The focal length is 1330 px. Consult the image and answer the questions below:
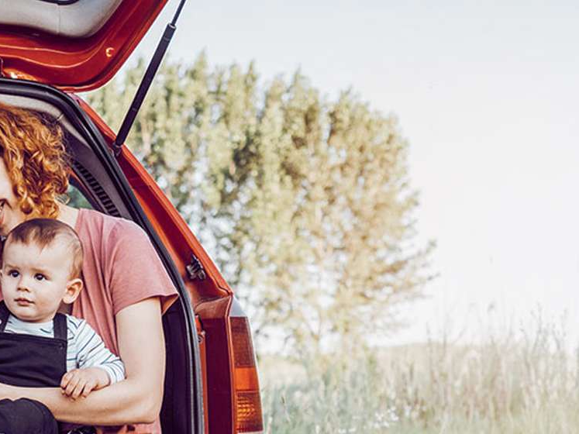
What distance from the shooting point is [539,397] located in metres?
6.10

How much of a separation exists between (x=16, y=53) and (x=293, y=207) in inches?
516

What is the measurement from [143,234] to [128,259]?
82mm

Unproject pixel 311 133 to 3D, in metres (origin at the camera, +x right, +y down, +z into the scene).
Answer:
(0.26, -1.00, 15.92)

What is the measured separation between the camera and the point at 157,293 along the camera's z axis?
241 centimetres

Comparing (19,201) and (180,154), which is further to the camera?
(180,154)

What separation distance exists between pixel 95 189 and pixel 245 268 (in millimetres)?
12724

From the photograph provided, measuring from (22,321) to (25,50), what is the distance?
60cm

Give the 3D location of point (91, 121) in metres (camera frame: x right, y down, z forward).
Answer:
(-0.40, -0.19, 2.64)

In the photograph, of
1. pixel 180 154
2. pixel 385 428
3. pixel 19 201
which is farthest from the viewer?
pixel 180 154

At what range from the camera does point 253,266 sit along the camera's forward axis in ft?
50.4

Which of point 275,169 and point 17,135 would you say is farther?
point 275,169

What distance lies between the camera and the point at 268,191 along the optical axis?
15.2m

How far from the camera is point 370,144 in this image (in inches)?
634

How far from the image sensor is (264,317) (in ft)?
50.0

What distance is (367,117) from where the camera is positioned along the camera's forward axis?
15944mm

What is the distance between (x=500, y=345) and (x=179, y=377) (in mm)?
4091

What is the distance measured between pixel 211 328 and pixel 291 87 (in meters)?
13.4

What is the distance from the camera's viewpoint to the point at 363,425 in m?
6.86

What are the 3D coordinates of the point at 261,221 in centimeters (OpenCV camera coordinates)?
(-32, 5, 1513)

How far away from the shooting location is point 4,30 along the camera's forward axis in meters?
2.67

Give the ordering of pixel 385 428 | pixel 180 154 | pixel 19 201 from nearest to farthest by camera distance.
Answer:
1. pixel 19 201
2. pixel 385 428
3. pixel 180 154

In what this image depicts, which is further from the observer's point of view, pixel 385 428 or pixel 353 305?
pixel 353 305
